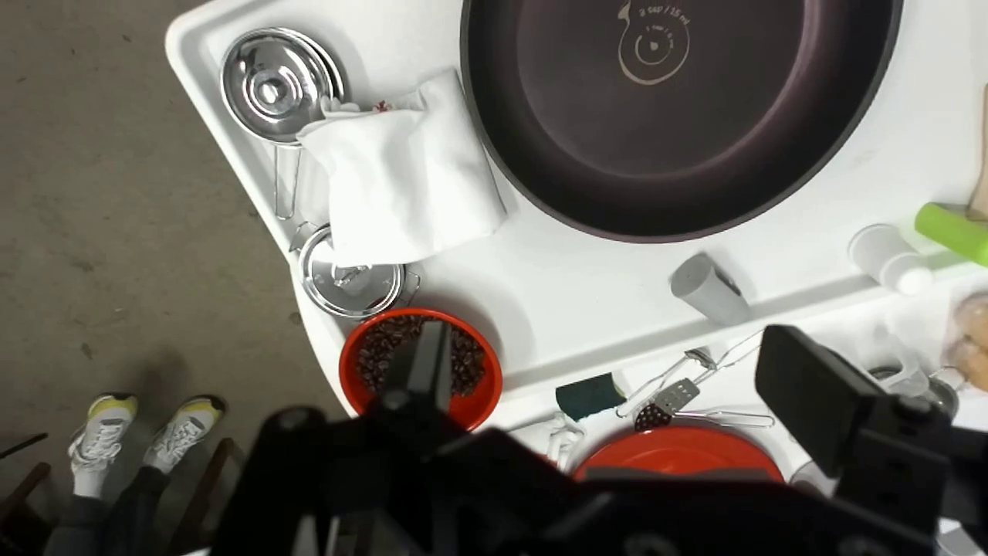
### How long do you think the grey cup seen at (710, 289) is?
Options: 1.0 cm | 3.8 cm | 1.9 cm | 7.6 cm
7.6 cm

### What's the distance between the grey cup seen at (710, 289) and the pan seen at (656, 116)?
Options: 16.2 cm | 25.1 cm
16.2 cm

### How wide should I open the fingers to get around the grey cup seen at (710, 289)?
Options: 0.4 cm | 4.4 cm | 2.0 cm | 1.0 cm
4.4 cm

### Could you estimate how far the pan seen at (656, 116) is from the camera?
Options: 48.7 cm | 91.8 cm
48.7 cm

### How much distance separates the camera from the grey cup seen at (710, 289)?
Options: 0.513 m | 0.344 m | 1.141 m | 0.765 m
0.513 m

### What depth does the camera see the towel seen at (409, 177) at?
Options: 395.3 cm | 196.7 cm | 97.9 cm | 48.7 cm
48.7 cm

